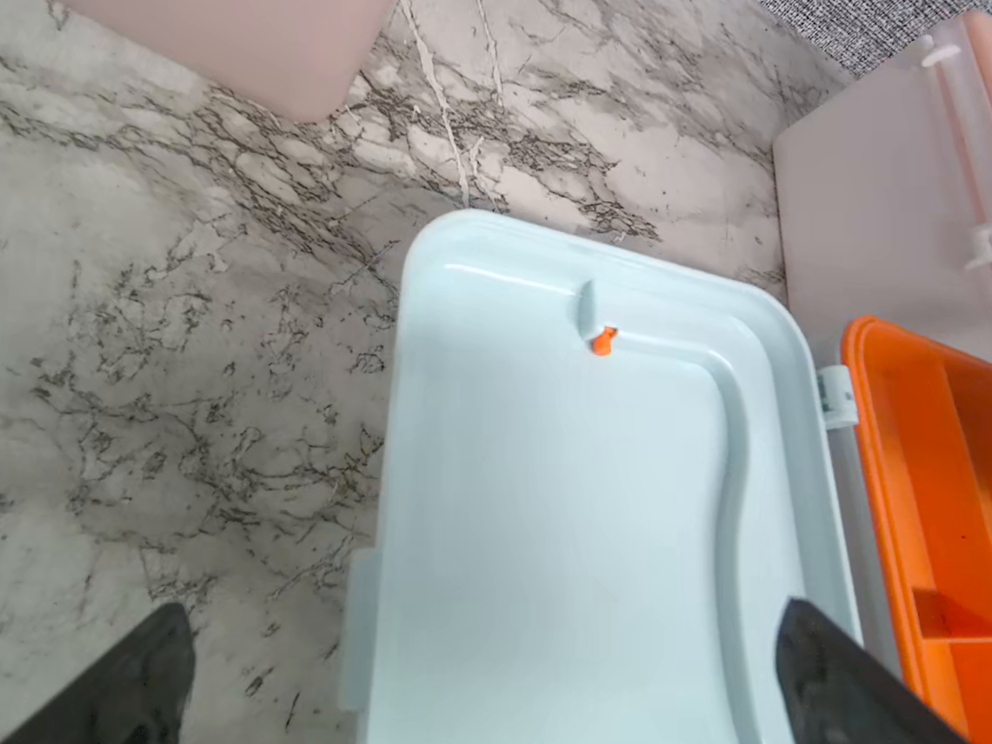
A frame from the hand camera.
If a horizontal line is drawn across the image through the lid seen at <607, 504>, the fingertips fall below it.
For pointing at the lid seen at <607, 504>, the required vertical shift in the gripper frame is down.
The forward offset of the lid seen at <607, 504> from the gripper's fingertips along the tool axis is 3.0 inches.
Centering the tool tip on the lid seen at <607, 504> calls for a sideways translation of 1.7 inches right.
